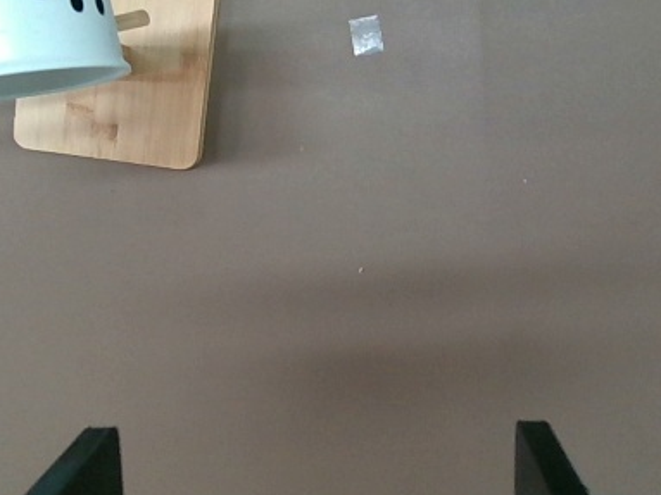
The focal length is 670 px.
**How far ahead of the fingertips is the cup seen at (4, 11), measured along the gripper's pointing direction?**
about 12 centimeters

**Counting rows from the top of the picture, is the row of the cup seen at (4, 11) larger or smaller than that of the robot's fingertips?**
smaller

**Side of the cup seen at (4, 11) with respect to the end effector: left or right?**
left

